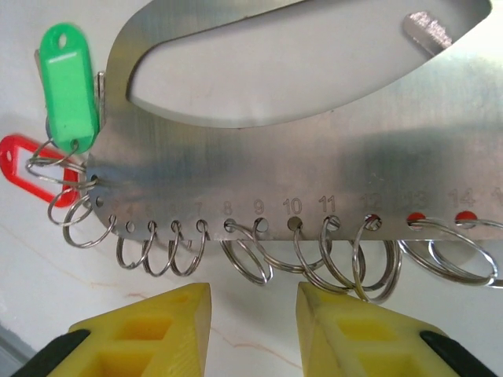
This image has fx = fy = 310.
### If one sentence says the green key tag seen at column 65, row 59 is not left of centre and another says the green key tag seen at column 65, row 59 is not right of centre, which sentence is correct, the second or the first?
the second

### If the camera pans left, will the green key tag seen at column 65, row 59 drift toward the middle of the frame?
yes

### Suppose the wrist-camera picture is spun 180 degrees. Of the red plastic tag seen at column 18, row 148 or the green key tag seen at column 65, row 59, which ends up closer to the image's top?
the red plastic tag

